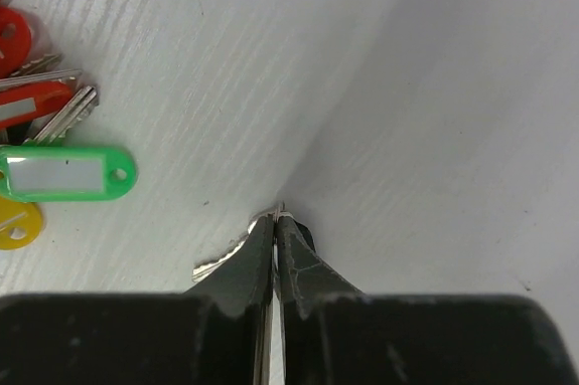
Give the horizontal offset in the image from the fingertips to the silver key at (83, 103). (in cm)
left 6.8

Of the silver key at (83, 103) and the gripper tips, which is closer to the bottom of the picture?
the gripper tips

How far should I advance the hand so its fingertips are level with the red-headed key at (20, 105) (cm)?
1.8

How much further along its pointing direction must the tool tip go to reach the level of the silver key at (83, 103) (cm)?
2.6

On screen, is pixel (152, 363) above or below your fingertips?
below

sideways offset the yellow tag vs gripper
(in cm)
left 10.3

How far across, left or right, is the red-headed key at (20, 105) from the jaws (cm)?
left 8.3

